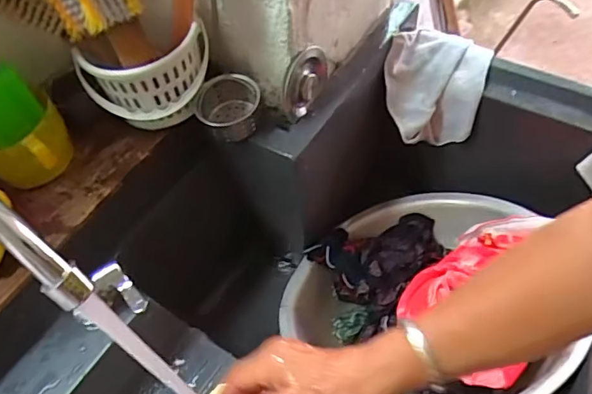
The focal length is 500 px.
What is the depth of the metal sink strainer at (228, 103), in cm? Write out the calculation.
Edge pixels: (228, 73), (228, 142)
Actual size ≈ 7.7 cm
Size in the image = 142 - 73 = 69 px
Depth = focal length · actual size / size in the image = 500 · 7.7 / 69 = 55.8 cm
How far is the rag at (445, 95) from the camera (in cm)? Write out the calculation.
Edge pixels: (437, 30), (437, 146)
Actual size ≈ 15.3 cm
Size in the image = 146 - 30 = 116 px
Depth = focal length · actual size / size in the image = 500 · 15.3 / 116 = 65.9 cm
